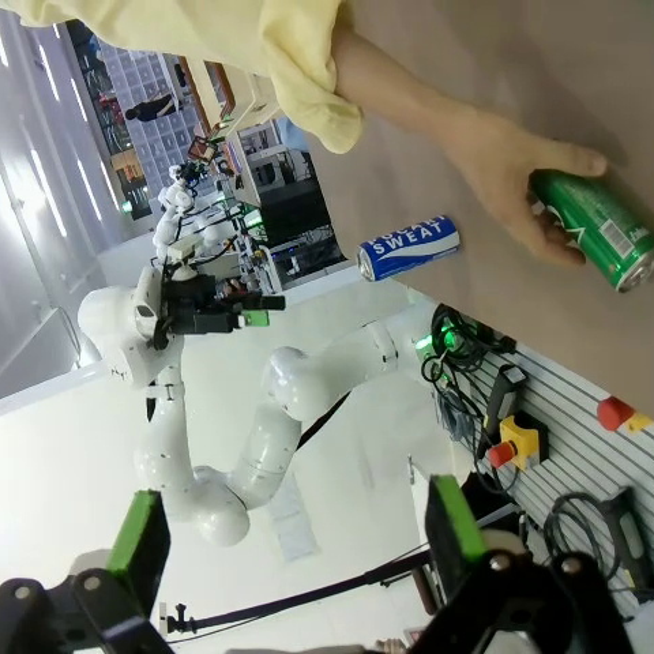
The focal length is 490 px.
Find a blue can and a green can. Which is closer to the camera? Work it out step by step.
Blue can: pixel (424, 241), depth ≈ 59.5 cm
Green can: pixel (608, 232), depth ≈ 28.8 cm
Comparison: 28.8 < 59.5
Closer: green can
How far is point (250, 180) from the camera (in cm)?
281.1
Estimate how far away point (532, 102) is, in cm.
35.8
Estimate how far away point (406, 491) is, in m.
2.425
